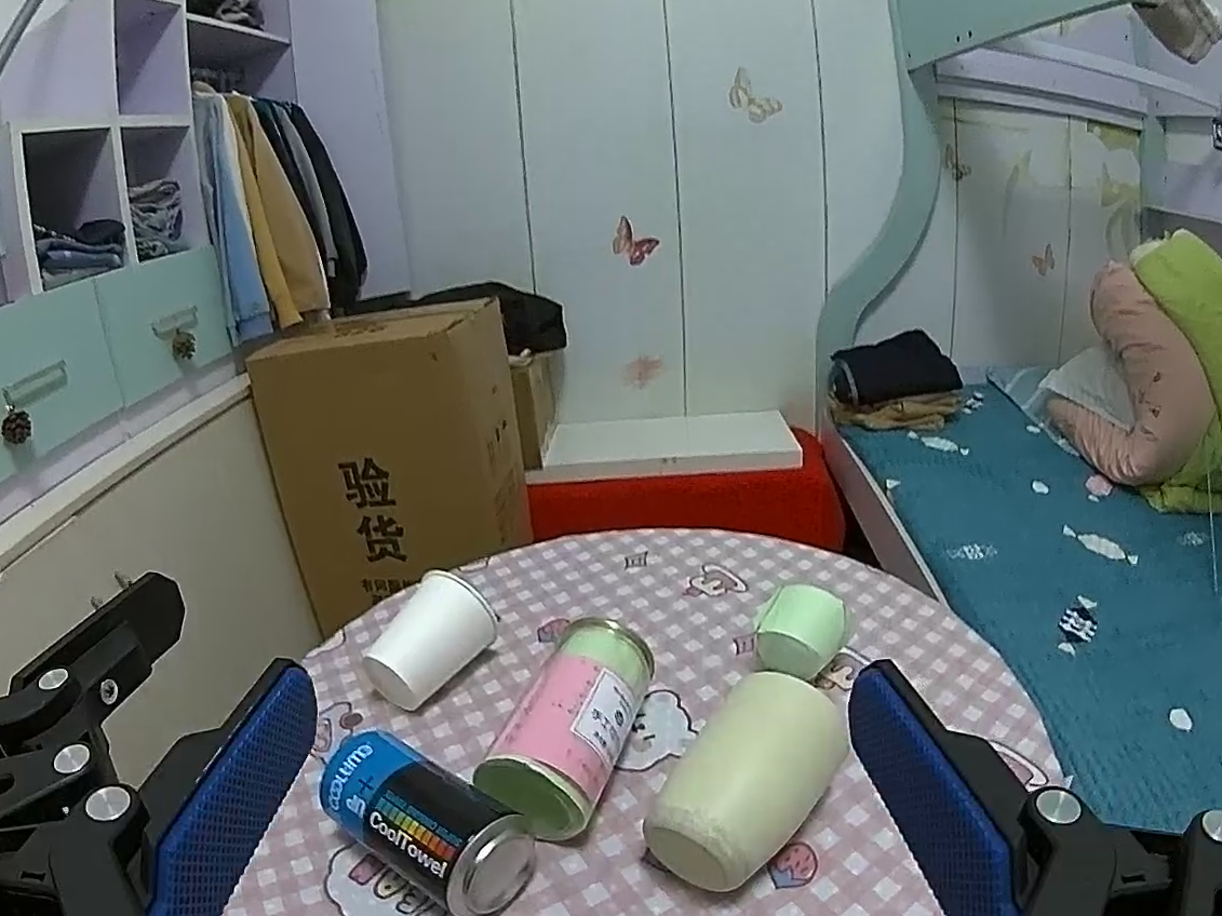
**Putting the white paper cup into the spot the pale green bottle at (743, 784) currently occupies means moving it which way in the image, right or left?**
Right

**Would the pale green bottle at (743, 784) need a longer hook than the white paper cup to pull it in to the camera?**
No

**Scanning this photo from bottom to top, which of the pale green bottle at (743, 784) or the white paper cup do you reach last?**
The white paper cup

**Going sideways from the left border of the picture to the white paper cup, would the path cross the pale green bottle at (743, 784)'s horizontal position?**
No

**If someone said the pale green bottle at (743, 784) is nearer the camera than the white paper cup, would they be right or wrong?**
Right

